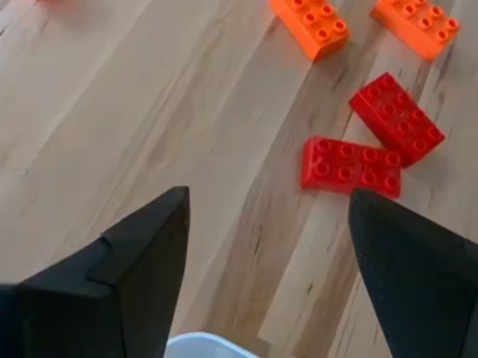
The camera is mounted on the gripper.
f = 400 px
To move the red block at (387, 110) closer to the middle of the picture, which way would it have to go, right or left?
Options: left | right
left

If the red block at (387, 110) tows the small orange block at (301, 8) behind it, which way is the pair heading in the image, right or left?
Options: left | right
right

